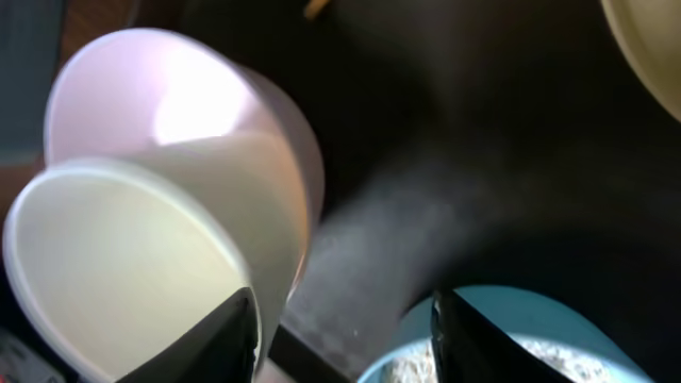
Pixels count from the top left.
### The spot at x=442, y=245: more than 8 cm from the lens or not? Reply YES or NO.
YES.

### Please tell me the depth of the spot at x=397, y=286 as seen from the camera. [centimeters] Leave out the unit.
16.6

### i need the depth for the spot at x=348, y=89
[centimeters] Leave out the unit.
14.3

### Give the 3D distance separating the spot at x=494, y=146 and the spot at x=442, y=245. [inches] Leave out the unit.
1.9

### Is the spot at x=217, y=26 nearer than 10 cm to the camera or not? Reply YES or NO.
NO.

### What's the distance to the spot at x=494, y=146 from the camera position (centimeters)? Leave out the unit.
13.3

